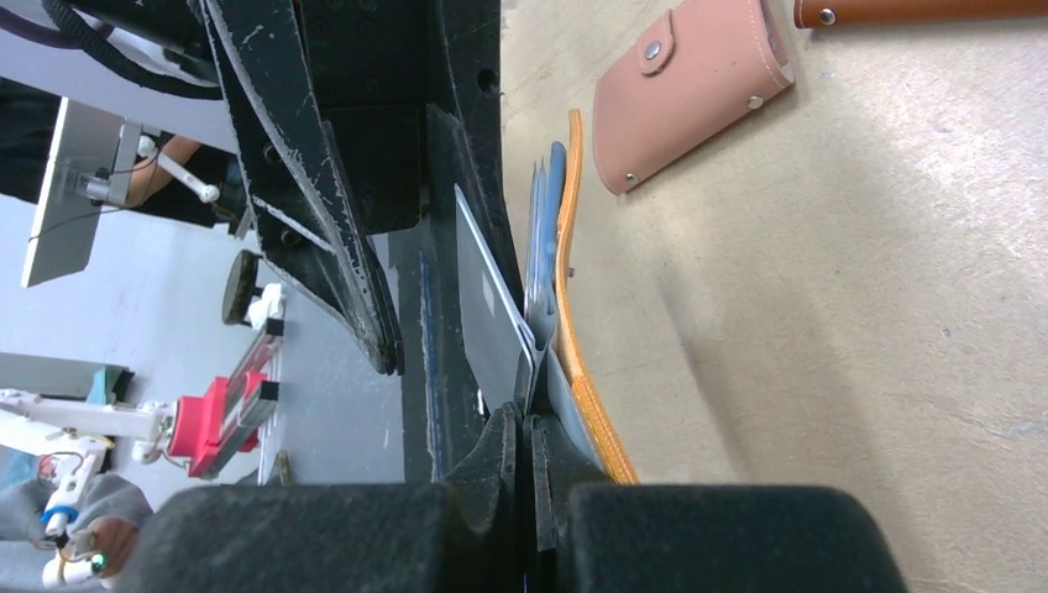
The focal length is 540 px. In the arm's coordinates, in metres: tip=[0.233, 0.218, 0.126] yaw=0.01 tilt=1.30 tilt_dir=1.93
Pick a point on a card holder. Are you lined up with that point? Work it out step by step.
Card holder: pixel (703, 68)
Spot straight below the gripper: (755, 461)
Error right in the picture ≈ 0.024 m (as if seen from straight overhead; perspective puts the point's pixel left of the landing spot)
Error up in the picture ≈ 0.172 m
Picture right, in the arm's axes = (cos(yaw), sin(yaw)) = (cos(0.01), sin(0.01)) = (1.000, 0.010)
Picture up, in the arm's axes = (-sin(yaw), cos(yaw)) = (-0.010, 1.000)
Move = error right × picture right + error up × picture up = 0.024 × (1.000, 0.010) + 0.172 × (-0.010, 1.000) = (0.022, 0.172) m
New position = tip + move = (0.233, 0.218) + (0.022, 0.172) = (0.255, 0.390) m
Length of the move = √(0.022² + 0.172²) = 0.173 m
Lined up (within 0.02 m)? 0.173 ≥ 0.02, so no
